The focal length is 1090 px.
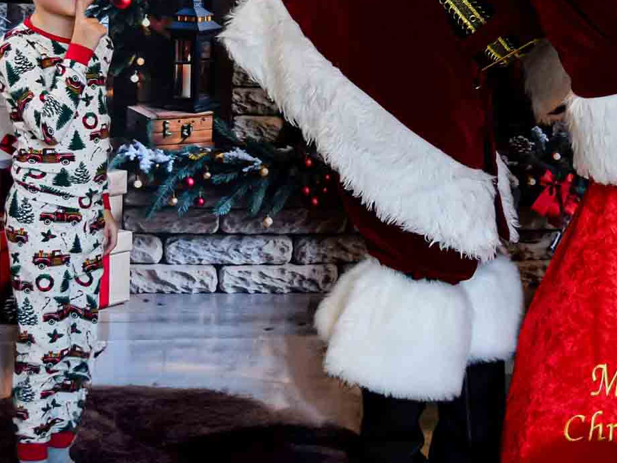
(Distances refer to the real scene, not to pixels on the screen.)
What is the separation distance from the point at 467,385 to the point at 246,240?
2178 mm

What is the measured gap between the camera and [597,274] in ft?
6.61

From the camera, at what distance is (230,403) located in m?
2.89

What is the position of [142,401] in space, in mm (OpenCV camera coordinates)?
(-423, 434, 2904)

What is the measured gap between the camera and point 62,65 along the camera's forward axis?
2173mm

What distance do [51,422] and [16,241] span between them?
374 millimetres

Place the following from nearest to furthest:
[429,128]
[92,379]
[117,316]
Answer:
[429,128] → [92,379] → [117,316]

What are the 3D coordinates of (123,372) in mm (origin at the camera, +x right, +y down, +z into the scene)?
(-517, 393, 3184)

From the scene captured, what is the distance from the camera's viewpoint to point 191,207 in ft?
13.8

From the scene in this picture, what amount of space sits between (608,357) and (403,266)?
0.41 m

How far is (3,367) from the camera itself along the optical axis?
3250mm

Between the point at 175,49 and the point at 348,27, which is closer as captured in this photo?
the point at 348,27

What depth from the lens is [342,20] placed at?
1.97 m

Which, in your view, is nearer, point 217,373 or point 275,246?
point 217,373

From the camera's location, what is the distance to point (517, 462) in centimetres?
205

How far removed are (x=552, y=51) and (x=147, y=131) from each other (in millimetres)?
2261

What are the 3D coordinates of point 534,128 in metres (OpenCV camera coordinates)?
(0.83, -0.38, 3.94)

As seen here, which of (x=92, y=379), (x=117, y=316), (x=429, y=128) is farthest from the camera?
(x=117, y=316)

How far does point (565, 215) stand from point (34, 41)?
2.34 meters

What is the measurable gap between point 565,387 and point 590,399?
5 centimetres

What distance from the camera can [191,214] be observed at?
4202 millimetres

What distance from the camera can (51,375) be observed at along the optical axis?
2221mm

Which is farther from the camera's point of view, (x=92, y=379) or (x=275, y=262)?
(x=275, y=262)
